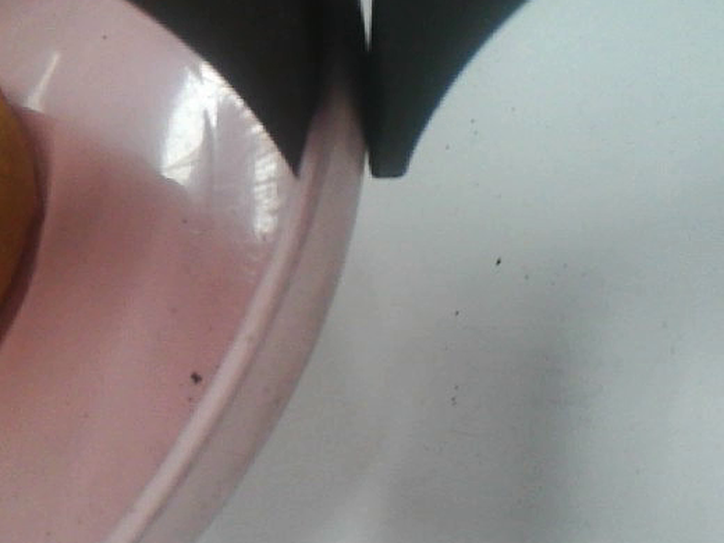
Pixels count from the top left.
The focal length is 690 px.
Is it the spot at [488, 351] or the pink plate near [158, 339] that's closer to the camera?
the pink plate near [158, 339]
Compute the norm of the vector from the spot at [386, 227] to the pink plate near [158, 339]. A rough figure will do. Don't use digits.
one hundred six millimetres
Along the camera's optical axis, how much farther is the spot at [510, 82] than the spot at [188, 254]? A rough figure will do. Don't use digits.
eighty-six millimetres
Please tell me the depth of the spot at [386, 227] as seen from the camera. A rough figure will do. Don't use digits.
two hundred eleven millimetres
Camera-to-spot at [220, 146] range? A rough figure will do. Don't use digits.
one hundred twenty-four millimetres
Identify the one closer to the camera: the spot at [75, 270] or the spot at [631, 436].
the spot at [75, 270]
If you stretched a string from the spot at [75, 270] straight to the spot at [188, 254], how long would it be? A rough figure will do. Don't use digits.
twenty-six millimetres
